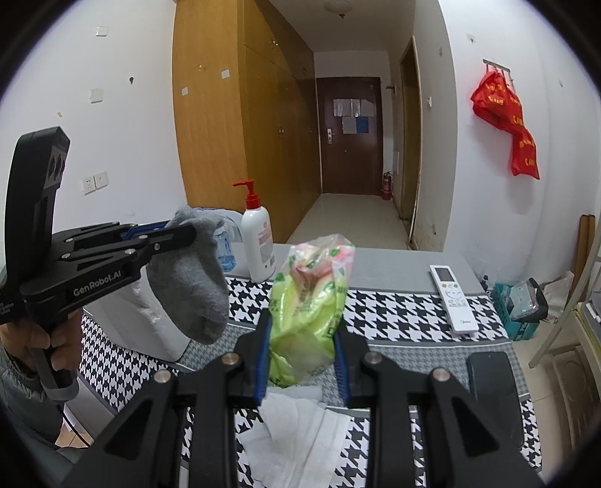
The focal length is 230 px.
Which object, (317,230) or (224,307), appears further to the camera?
(317,230)

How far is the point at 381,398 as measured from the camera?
0.058m

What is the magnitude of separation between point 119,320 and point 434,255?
0.652 m

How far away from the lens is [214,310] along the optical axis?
0.655ft

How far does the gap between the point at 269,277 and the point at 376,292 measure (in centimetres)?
21.7

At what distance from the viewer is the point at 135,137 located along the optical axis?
1.040 metres

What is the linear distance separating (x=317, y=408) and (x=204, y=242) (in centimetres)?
21.0

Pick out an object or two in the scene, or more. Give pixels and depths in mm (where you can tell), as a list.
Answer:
- sock [191, 285]: 182 mm
- pump bottle [257, 244]: 421 mm
- houndstooth cloth [394, 312]: 355 mm
- white remote [452, 297]: 336 mm
- black phone [495, 387]

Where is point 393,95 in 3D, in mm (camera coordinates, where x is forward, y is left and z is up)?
(2638, -1381, 2400)

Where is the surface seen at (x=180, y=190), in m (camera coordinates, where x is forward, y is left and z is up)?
(1.565, 0.932, 0.511)

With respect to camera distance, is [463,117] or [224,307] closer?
[224,307]

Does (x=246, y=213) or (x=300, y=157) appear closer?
(x=246, y=213)

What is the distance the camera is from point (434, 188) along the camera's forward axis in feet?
4.497

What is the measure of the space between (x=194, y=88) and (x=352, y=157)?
9.259 ft

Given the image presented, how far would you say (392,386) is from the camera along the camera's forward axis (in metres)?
0.063

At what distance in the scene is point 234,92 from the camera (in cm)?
115.3

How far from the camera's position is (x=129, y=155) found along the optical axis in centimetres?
103.4

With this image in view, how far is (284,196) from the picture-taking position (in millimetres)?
2174
